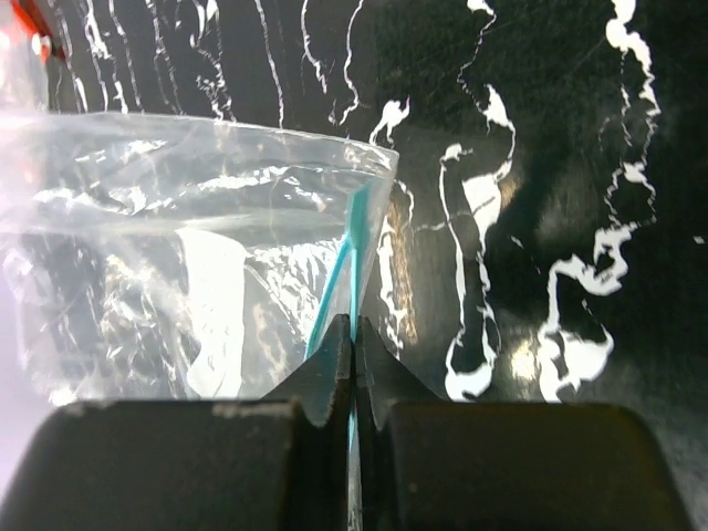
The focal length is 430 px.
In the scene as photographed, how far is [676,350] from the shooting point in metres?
0.124

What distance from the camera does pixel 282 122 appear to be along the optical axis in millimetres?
205

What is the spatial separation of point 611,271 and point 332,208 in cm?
11.9

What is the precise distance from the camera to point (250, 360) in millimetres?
282

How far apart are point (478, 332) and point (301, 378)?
9.4cm

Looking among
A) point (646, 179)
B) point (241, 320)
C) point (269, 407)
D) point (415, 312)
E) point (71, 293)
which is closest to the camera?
point (269, 407)

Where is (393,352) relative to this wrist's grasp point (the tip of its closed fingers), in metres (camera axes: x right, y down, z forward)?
(0.018, 0.018, 0.047)

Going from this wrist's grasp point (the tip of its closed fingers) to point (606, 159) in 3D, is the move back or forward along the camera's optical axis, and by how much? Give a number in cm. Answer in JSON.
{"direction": "back", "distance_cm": 2.6}

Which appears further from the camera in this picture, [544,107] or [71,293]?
[71,293]

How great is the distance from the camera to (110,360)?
0.380 m

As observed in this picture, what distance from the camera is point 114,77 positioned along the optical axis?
0.992 feet

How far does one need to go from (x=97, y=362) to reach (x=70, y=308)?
0.191 feet

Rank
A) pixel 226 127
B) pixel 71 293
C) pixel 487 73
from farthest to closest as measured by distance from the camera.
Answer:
1. pixel 71 293
2. pixel 226 127
3. pixel 487 73

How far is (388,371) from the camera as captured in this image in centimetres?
9.5

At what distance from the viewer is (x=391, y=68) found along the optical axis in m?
0.160

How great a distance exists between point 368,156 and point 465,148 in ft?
0.142

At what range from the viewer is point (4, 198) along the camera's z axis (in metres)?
0.395

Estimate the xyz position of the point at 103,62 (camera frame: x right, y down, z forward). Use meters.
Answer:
(-0.183, -0.149, 0.308)

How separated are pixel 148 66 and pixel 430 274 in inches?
8.97

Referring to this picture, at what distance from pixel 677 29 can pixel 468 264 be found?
0.289 feet

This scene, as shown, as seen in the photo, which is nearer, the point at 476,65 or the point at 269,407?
the point at 269,407

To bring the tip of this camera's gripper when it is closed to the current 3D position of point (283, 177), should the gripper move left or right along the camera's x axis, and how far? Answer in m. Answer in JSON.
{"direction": "left", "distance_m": 0.036}

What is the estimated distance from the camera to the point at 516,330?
0.155 m

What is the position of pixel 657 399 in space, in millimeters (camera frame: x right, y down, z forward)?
(91, 39, 130)

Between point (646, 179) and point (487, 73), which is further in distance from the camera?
point (487, 73)

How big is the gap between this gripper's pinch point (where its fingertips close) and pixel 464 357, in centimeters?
5.2

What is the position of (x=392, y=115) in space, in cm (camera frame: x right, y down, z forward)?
(1.3, -5.9, 16.5)
